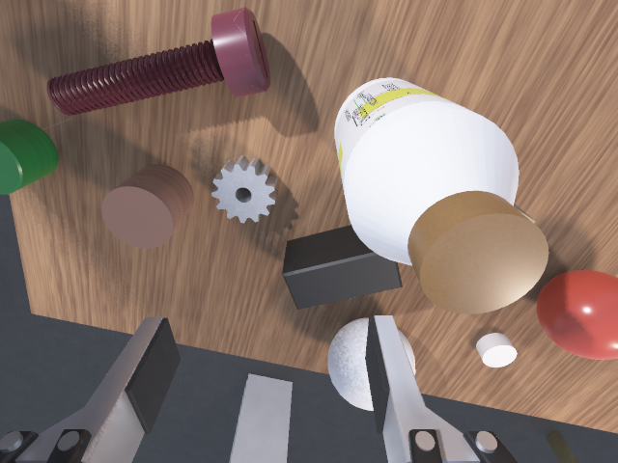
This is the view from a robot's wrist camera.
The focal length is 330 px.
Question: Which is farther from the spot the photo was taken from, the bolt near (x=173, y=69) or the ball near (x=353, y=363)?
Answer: The ball is deeper.

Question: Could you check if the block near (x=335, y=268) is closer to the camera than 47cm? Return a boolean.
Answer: True

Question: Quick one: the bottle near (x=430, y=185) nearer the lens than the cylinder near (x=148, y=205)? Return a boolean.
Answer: True

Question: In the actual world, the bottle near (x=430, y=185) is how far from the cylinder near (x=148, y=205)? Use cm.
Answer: My estimate is 15.9cm.

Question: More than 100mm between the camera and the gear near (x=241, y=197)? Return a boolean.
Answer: True

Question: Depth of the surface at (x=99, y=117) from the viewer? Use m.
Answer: 0.204m, roughly.

